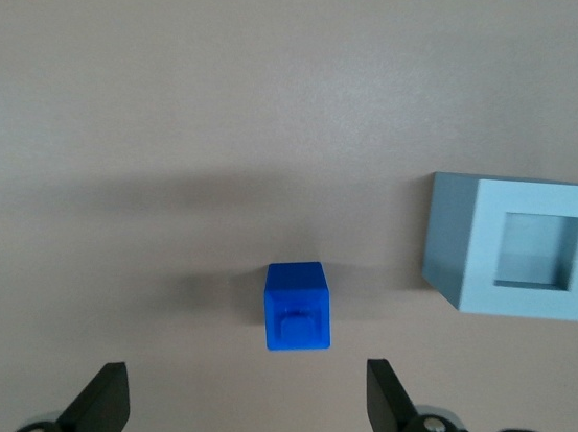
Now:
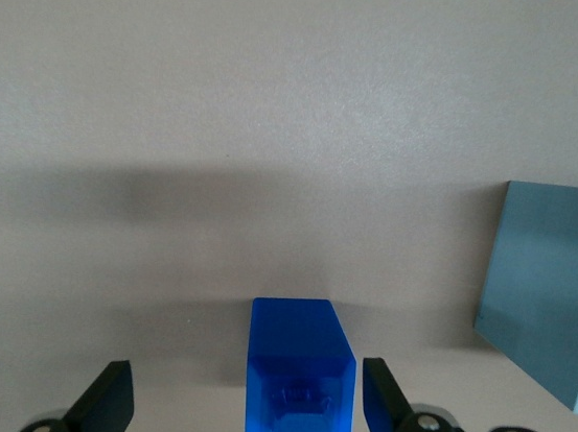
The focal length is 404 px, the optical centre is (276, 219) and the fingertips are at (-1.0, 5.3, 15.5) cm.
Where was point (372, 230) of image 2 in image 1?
[344, 212]
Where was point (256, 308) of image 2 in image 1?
[270, 270]
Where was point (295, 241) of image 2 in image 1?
[293, 223]
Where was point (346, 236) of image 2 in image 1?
[327, 217]
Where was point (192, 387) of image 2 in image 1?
[229, 326]
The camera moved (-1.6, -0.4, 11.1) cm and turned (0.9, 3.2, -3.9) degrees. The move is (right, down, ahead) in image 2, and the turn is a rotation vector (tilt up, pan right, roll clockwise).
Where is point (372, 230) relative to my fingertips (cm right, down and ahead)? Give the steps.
Match in image 1: (344, 212)
Lens distortion: small
Without the rotation = (344, 212) rotated by (-0.9, -3.2, 3.9) degrees = (321, 222)
Disparity in x = 321 - 372 = -51 px
Pixels from centre = 321 - 276 = 45 px
Depth = (focal length * move right - pixels from centre * move ahead) / disparity = (404 * (-1.6) - 45 * 11.1) / (-51) = (-646.4 - 499.5) / (-51) = -1145.9 / (-51) = 22.5 cm
Right of the camera = (x - centre x) * depth / focal length = (372 - 276) * 22.5 / 404 = 5.3 cm
Down from the camera = (y - centre y) * depth / focal length = (230 - 219) * 22.5 / 404 = 0.6 cm
Offset = (right, down, depth) - fingertips = (5.3, 0.6, 22.5) - (-1.0, 5.3, 15.5) = (6.3, -4.7, 7.0) cm
Between the fingers? no
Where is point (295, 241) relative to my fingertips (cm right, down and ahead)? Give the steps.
Match in image 1: (293, 223)
Lens distortion: small
Without the rotation = (293, 223) rotated by (-0.9, -3.2, 3.9) degrees = (270, 230)
Disparity in x = 270 - 295 = -25 px
Pixels from centre = 270 - 276 = -6 px
Depth = (focal length * move right - pixels from centre * move ahead) / disparity = (404 * (-1.6) - (-6) * 11.1) / (-25) = (-646.4 - (-66.6)) / (-25) = -579.8 / (-25) = 23.2 cm
Right of the camera = (x - centre x) * depth / focal length = (295 - 276) * 23.2 / 404 = 1.1 cm
Down from the camera = (y - centre y) * depth / focal length = (241 - 219) * 23.2 / 404 = 1.3 cm
Offset = (right, down, depth) - fingertips = (1.1, 1.3, 23.2) - (-1.0, 5.3, 15.5) = (2.1, -4.0, 7.7) cm
Between the fingers? no
